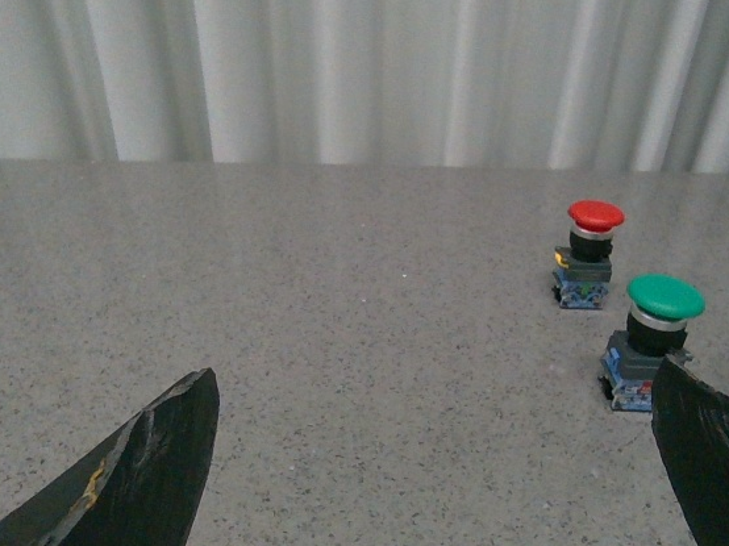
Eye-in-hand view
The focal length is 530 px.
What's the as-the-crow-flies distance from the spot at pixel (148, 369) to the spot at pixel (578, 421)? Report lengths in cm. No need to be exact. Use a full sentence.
The distance of the spot at pixel (148, 369) from the spot at pixel (578, 421) is about 26 cm.

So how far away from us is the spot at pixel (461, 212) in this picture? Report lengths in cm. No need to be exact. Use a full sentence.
The estimated depth of the spot at pixel (461, 212) from the camera is 55 cm.

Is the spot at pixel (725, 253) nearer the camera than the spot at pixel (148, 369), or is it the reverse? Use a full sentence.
In this photo, of the spot at pixel (725, 253) and the spot at pixel (148, 369), the one closer to the camera is the spot at pixel (148, 369).

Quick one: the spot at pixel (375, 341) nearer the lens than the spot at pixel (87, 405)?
no

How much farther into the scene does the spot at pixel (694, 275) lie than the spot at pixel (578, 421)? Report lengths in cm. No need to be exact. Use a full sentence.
The spot at pixel (694, 275) is more remote from the camera than the spot at pixel (578, 421) by 14 cm.

